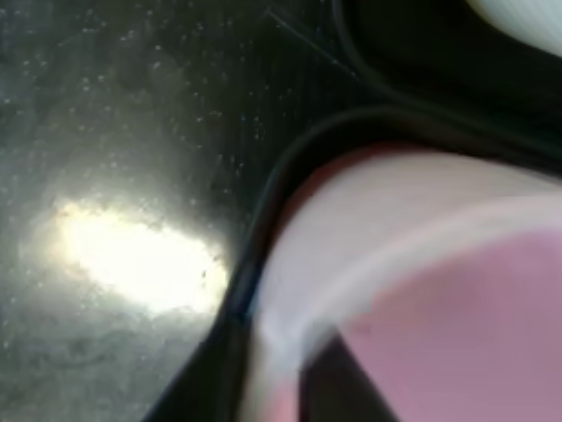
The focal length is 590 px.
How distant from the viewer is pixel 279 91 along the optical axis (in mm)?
145

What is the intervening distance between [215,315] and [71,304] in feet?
0.126

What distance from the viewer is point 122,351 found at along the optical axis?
0.160 m

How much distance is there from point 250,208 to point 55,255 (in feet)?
0.173

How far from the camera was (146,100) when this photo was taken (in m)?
0.142

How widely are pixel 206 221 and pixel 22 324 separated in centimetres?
5.8

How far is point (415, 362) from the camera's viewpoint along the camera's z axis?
133 millimetres

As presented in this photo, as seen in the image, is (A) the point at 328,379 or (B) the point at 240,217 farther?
(B) the point at 240,217

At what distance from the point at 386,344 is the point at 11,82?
0.355ft

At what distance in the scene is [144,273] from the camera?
155mm

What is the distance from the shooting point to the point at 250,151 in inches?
5.84

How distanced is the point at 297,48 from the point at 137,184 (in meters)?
0.053

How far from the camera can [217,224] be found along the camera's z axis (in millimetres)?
152

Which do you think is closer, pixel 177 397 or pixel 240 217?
pixel 177 397

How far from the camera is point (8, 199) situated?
0.147 m

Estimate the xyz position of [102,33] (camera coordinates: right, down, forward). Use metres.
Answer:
(-0.043, -0.043, 0.138)

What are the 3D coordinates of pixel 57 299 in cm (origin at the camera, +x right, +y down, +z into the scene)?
(-6.0, 2.3, 15.5)

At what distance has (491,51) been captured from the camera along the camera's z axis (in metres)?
0.144

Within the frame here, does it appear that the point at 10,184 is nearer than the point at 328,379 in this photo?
No

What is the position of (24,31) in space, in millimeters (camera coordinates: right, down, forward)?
(-62, -44, 137)

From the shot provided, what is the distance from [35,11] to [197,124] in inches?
1.87
